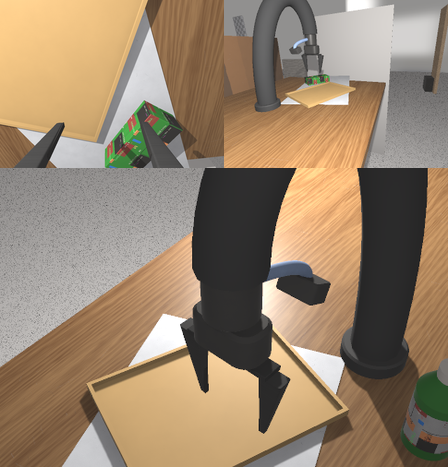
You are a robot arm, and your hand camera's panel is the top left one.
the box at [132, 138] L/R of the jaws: right
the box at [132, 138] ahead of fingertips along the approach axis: 5.1 cm
